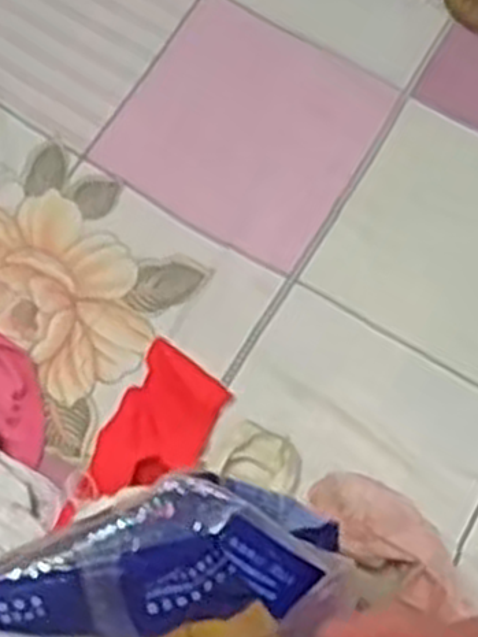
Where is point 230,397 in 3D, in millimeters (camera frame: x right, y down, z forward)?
(-6, 57, 764)

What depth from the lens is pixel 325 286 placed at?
2.684 feet

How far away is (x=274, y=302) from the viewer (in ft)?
2.663

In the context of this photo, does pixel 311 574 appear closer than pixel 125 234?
Yes

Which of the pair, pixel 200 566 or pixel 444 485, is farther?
pixel 444 485

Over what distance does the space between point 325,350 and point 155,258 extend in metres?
0.148

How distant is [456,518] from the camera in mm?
742

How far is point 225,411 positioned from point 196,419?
0.035 m

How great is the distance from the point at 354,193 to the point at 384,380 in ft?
0.517

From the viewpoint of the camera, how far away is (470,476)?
2.488 ft

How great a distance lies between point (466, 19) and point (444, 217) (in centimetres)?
18.6

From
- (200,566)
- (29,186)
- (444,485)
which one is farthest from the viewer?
(29,186)

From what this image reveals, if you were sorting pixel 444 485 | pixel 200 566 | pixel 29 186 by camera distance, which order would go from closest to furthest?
1. pixel 200 566
2. pixel 444 485
3. pixel 29 186

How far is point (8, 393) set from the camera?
2.477 feet

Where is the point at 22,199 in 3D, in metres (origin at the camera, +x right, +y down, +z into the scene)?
(-0.171, -0.094, 0.841)

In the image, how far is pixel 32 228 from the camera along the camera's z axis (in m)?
0.830

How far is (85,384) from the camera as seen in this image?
2.578 ft

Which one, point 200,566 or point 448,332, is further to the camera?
point 448,332

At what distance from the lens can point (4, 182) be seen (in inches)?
33.31

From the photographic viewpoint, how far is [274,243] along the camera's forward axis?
829 mm

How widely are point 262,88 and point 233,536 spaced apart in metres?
0.624

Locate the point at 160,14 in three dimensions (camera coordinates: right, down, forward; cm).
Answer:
(-6.7, -26.1, 91.5)

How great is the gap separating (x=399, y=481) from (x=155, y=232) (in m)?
0.265
